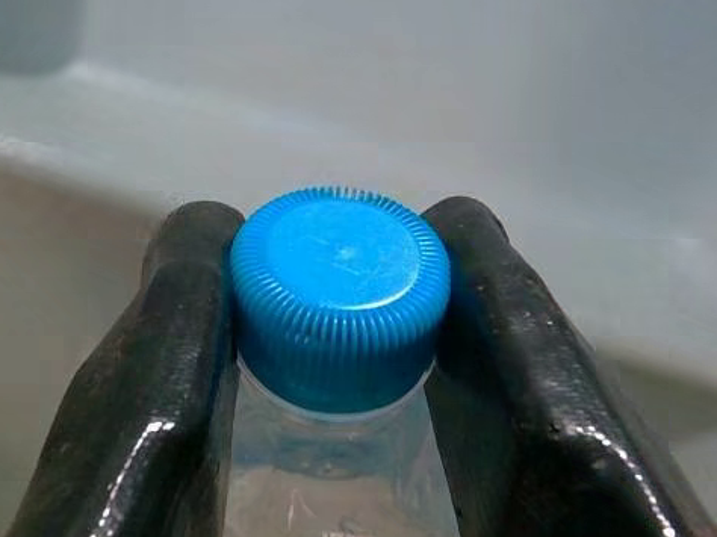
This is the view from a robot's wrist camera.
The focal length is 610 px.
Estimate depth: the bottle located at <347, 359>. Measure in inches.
2.9 inches.
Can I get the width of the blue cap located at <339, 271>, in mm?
26 millimeters, roughly.
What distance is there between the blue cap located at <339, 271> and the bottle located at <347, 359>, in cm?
1.1 centimeters or so.
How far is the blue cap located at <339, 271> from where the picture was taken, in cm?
It's about 7.7 centimeters away.
